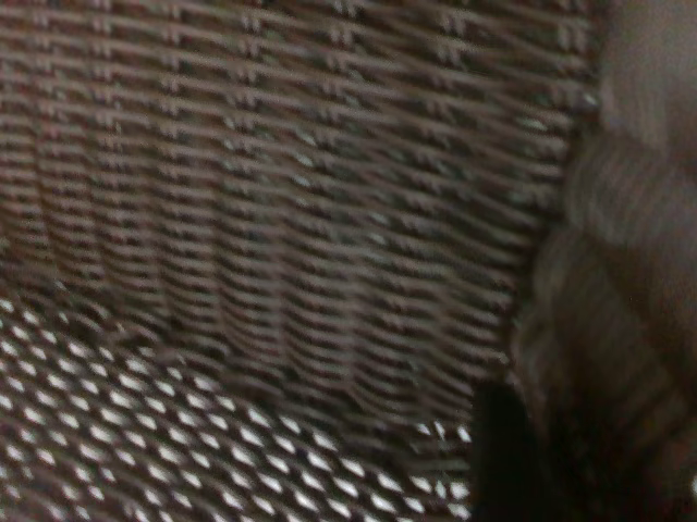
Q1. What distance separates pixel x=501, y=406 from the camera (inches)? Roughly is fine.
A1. about 4in

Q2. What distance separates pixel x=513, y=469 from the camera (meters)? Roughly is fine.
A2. about 0.09m

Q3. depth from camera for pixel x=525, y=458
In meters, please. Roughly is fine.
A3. about 0.10m

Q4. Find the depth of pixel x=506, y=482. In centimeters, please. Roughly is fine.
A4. about 9cm

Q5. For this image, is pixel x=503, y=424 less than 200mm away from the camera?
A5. yes

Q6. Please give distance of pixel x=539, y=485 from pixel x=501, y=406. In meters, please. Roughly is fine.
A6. about 0.02m

